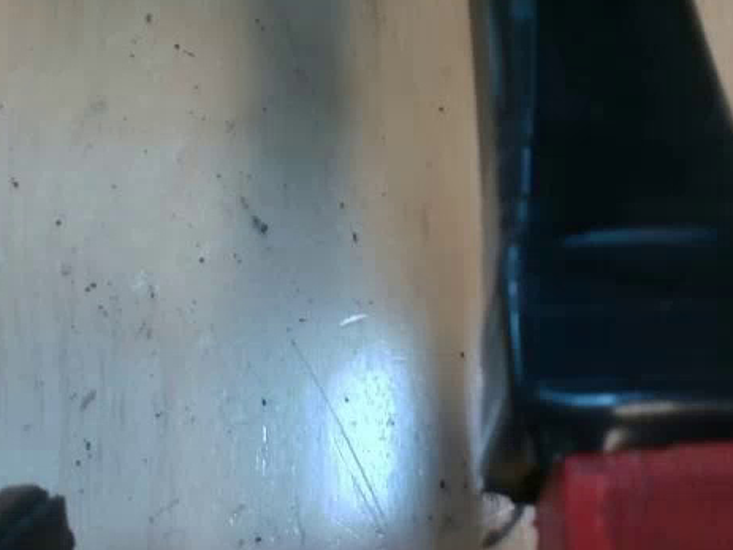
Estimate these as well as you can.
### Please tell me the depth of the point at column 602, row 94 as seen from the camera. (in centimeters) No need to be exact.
8 cm

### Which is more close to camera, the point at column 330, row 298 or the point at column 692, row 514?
the point at column 692, row 514

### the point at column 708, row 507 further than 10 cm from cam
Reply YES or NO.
NO

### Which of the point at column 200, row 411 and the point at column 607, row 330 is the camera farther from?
the point at column 200, row 411

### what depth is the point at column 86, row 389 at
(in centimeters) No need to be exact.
22 cm

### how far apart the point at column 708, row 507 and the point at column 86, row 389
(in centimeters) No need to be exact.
17 cm

